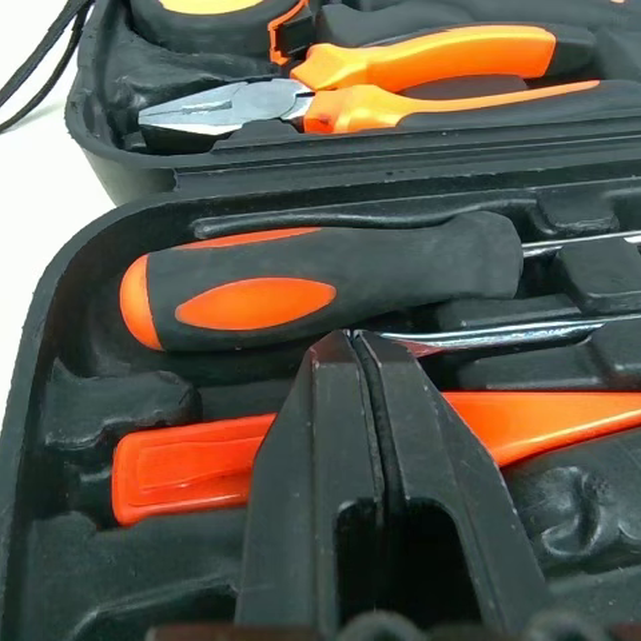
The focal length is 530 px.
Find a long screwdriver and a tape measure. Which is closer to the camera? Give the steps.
Long screwdriver: pixel (186, 468), depth ≈ 8.9 cm
Tape measure: pixel (273, 30), depth ≈ 16.8 cm
Comparison: 8.9 < 16.8
Closer: long screwdriver
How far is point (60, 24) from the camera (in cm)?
17.5
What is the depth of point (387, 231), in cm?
11.7
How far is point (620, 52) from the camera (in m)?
0.168
